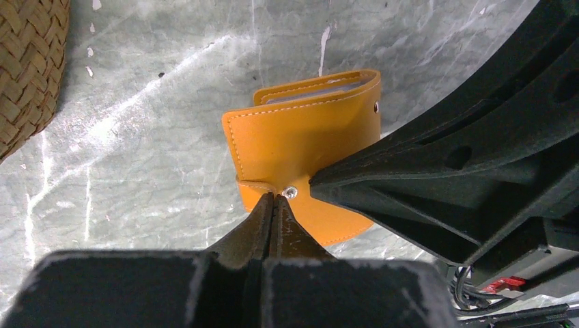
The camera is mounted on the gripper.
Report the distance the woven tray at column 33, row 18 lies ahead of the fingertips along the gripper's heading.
0.6 inches

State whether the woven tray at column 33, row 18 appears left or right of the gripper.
Left

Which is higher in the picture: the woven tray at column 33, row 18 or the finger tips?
The woven tray at column 33, row 18

